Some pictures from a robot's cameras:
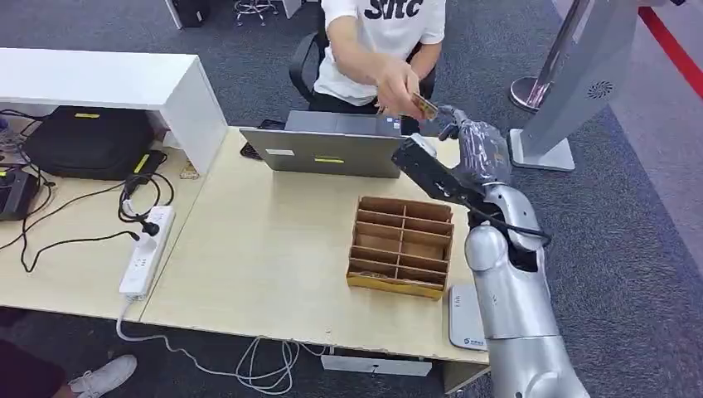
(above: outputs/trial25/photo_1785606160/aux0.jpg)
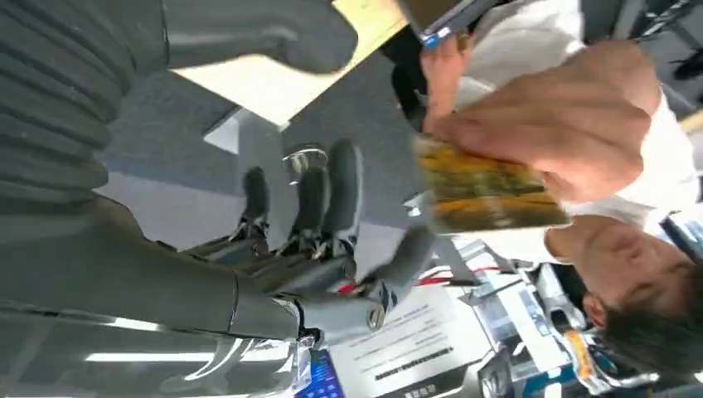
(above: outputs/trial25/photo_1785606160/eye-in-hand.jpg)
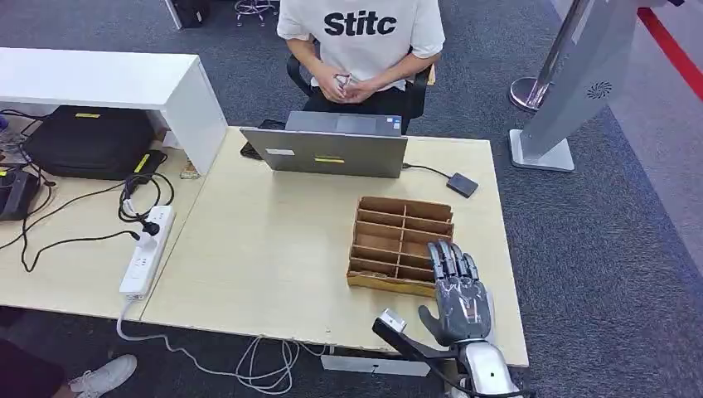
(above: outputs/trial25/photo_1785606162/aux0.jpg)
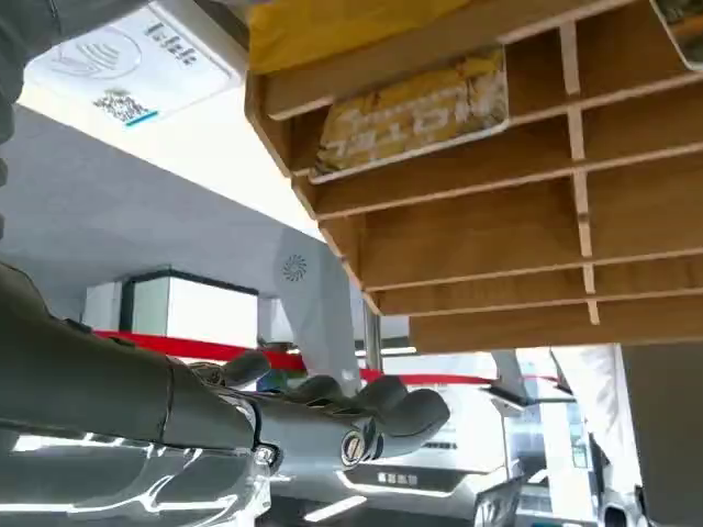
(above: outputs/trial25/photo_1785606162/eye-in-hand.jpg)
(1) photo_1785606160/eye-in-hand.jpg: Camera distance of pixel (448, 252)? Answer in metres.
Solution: 3.31 m
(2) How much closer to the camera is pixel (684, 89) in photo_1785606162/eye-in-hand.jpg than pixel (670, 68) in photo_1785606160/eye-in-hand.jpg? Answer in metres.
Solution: 2.07 m
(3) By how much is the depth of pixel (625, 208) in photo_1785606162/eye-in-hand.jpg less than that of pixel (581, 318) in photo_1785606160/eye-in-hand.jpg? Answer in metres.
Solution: 1.26 m
